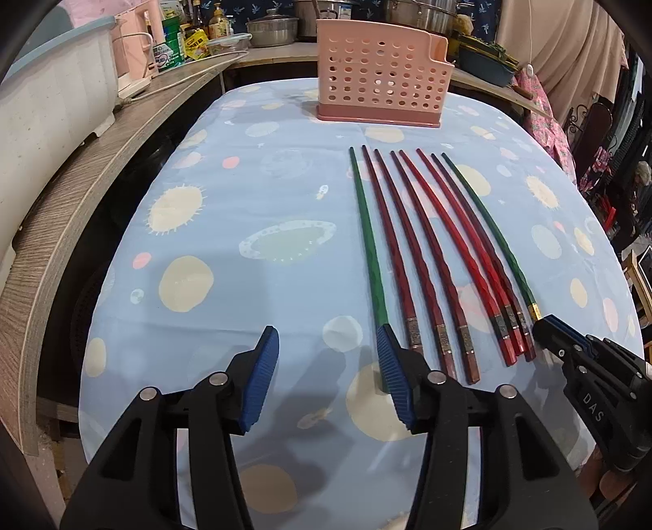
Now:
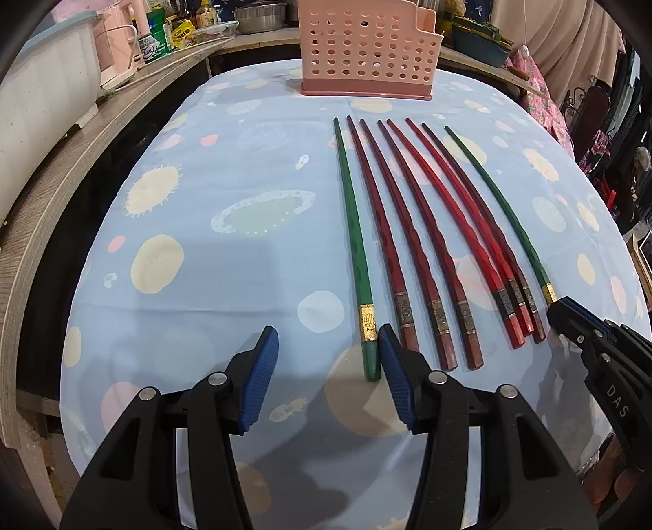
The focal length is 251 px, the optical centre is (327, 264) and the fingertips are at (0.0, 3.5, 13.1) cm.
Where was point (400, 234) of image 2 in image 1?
[411, 265]
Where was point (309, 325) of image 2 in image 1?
[332, 346]
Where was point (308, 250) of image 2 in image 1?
[331, 278]
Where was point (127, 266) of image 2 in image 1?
[155, 283]
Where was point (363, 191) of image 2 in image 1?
[379, 223]
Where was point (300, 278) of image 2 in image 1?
[322, 304]
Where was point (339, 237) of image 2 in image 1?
[358, 268]
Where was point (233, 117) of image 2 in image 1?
[252, 140]
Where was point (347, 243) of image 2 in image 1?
[366, 273]
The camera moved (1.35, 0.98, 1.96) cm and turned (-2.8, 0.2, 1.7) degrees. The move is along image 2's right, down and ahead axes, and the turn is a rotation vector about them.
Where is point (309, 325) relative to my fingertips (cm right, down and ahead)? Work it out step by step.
In image 1: (332, 346)
Lens distortion: small
Corrected for the turn = (332, 346) rotated by (2.8, -0.2, -1.7) degrees = (333, 332)
Parallax in x = 333 - 309 = 24 px
Pixels from centre = 333 - 327 = 6 px
Depth = (focal length * move right - pixels from centre * move ahead) / parallax = (251 * 1.35 - 6 * 1.96) / 24 = (338.85 - 11.76) / 24 = 327.09 / 24 = 13.6 cm
Right of the camera = (x - centre x) * depth / focal length = (309 - 327) * 13.6 / 251 = -1.0 cm
Down from the camera = (y - centre y) * depth / focal length = (325 - 264) * 13.6 / 251 = 3.3 cm
Offset = (right, down, depth) - fingertips = (-1.0, 3.3, 13.6) - (0.0, 3.5, 13.1) = (-1.0, -0.2, 0.5) cm
Between the fingers? maybe
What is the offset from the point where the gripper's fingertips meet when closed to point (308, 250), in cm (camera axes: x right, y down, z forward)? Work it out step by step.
In image 1: (331, 278)
Lens distortion: small
Corrected for the turn = (331, 278) rotated by (2.8, -0.2, -1.7) degrees = (330, 266)
Parallax in x = 330 - 308 = 22 px
Pixels from centre = 330 - 327 = 3 px
Depth = (focal length * move right - pixels from centre * move ahead) / parallax = (251 * 1.35 - 3 * 1.96) / 22 = (338.85 - 5.88) / 22 = 332.97 / 22 = 15.1 cm
Right of the camera = (x - centre x) * depth / focal length = (308 - 327) * 15.1 / 251 = -1.1 cm
Down from the camera = (y - centre y) * depth / focal length = (250 - 264) * 15.1 / 251 = -0.8 cm
Offset = (right, down, depth) - fingertips = (-1.1, -0.8, 15.1) - (0.0, 3.5, 13.1) = (-1.1, -4.3, 2.0) cm
Between the fingers? no
